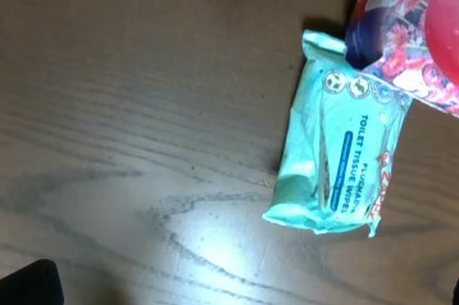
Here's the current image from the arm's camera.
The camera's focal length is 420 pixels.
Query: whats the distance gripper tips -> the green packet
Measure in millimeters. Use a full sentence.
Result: Measured from the fingertips, the green packet is 170 millimetres away.
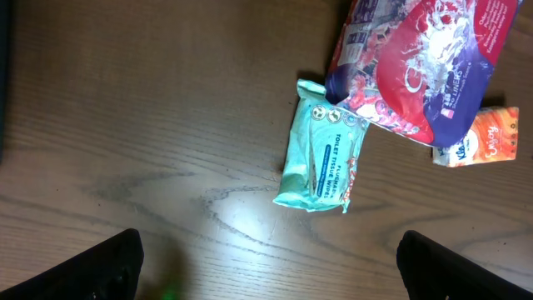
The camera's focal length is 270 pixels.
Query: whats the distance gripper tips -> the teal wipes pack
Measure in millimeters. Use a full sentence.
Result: Measured from the fingertips, the teal wipes pack is 169 millimetres away.
